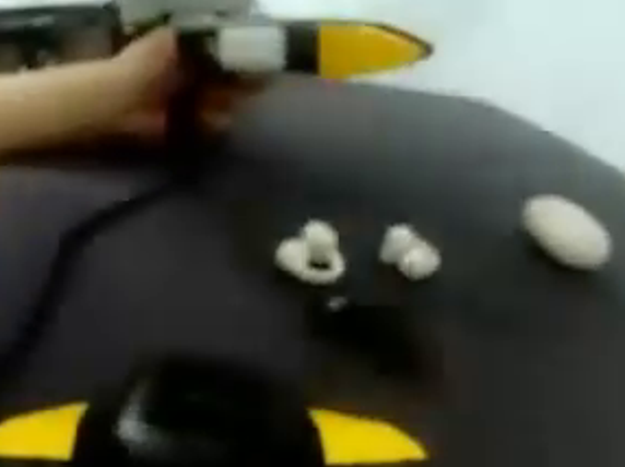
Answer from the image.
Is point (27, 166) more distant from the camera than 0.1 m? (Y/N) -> Y
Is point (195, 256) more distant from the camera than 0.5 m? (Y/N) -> N
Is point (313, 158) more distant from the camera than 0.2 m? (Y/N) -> Y
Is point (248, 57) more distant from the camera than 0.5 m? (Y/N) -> N
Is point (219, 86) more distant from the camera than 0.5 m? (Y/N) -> N
